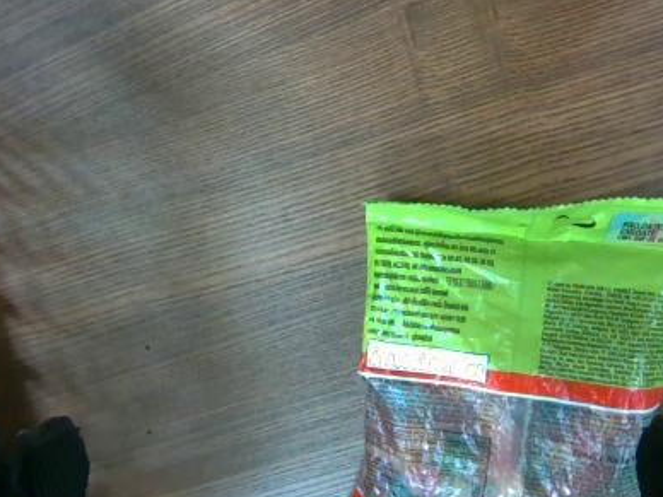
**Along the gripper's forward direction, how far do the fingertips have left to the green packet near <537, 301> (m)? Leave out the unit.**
0.118

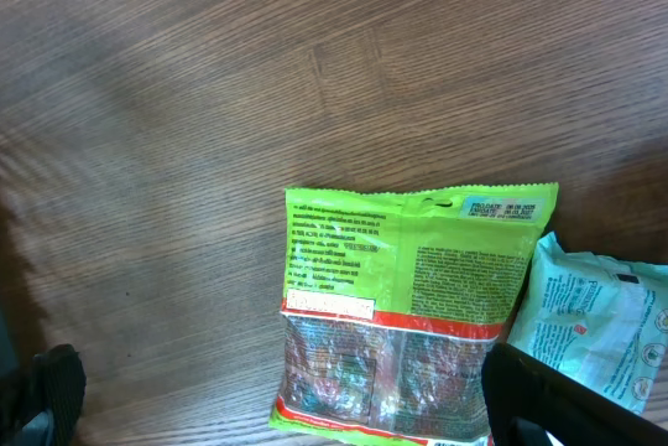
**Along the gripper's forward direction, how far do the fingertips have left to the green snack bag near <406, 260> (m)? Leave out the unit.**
0.119

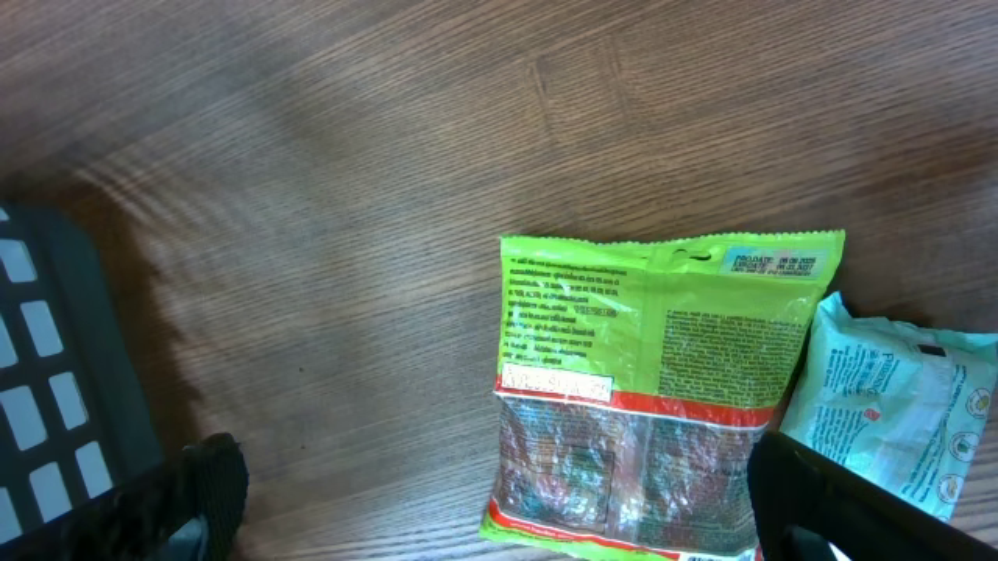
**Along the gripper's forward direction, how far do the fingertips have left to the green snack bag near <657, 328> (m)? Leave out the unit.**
0.118

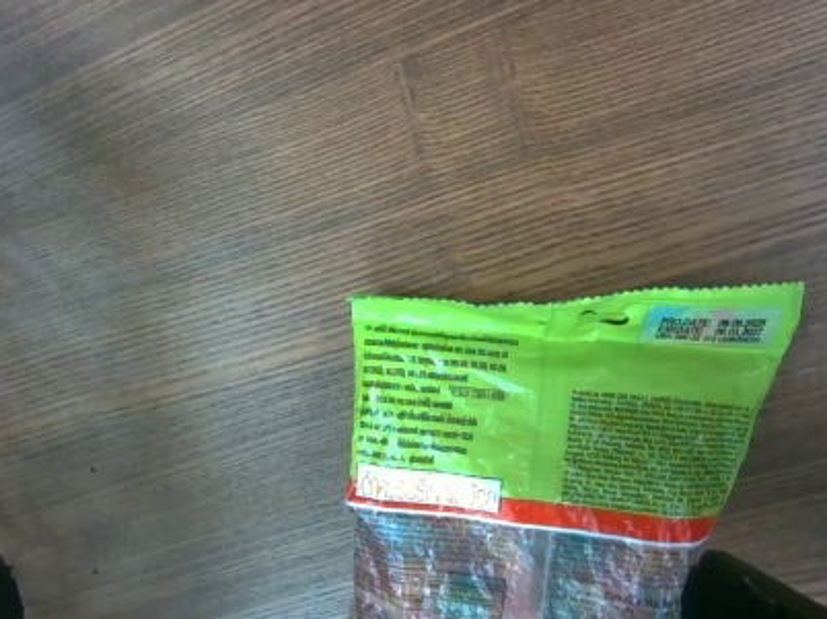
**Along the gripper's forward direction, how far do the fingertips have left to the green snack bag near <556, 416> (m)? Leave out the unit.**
0.118

